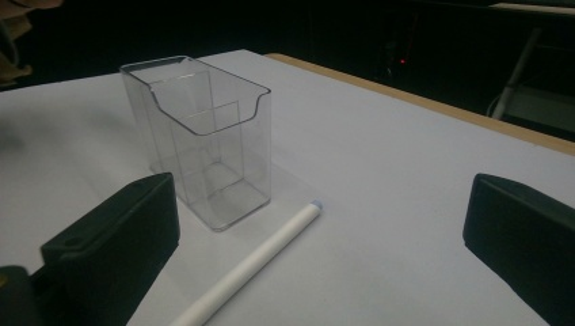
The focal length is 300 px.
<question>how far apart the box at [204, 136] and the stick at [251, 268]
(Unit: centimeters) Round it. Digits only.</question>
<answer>9</answer>
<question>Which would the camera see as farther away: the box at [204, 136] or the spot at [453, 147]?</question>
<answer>spot at [453, 147]</answer>
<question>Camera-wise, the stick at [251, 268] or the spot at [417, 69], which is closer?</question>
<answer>stick at [251, 268]</answer>
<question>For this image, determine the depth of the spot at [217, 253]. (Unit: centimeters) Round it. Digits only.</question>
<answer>21</answer>
